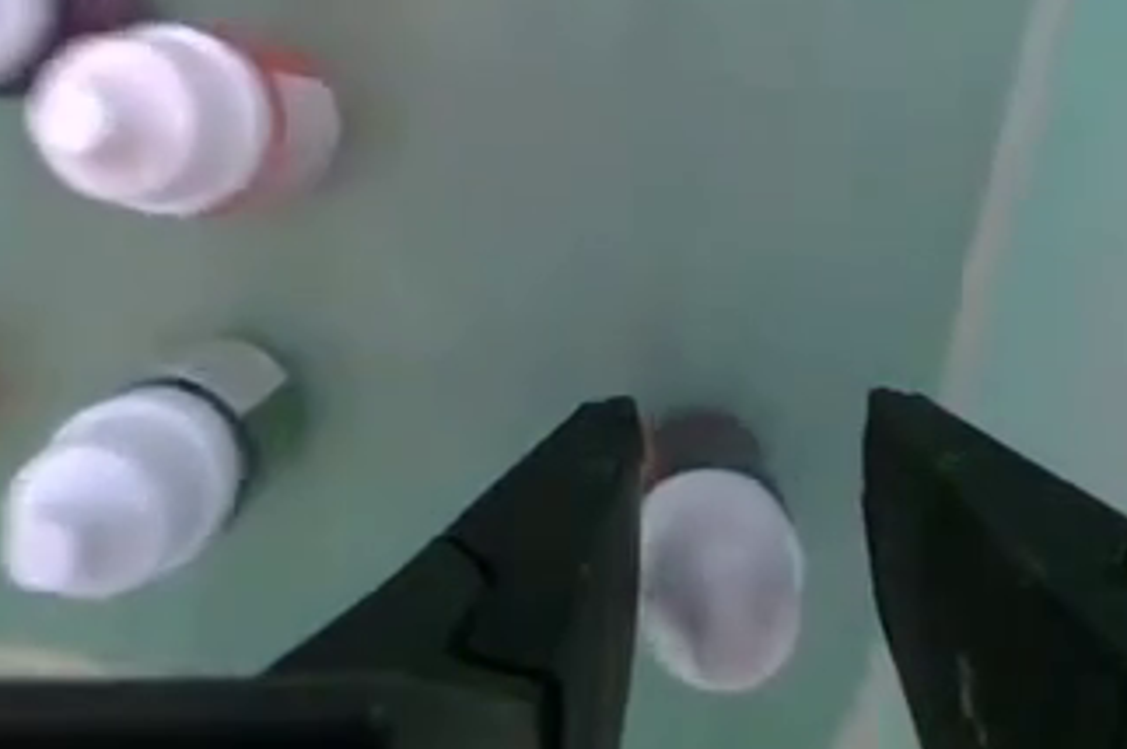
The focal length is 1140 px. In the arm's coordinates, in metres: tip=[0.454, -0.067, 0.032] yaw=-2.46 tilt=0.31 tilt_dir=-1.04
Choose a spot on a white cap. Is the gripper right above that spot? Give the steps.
White cap: pixel (722, 558)
Going straight down, the gripper lands at: (701, 358)
Error right in the image ≈ -0.002 m
Error up in the image ≈ -0.012 m
Image right, in the arm's axes = (cos(yaw), sin(yaw)) = (cos(-2.46), sin(-2.46)) = (-0.777, -0.630)
Image up, in the arm's axes = (-sin(yaw), cos(yaw)) = (0.630, -0.777)
Move = error right * image right + error up * image up = -0.002 * (-0.777, -0.630) + (-0.012) * (0.630, -0.777) = (-0.006, 0.011) m
Goal = tip + move = (0.454, -0.067) + (-0.006, 0.011) = (0.448, -0.056) m
Distance to move = sqrt((-0.006)^2 + 0.011^2) = 0.013 m
Lined up (within 0.02 m)? 0.013 < 0.02, so yes
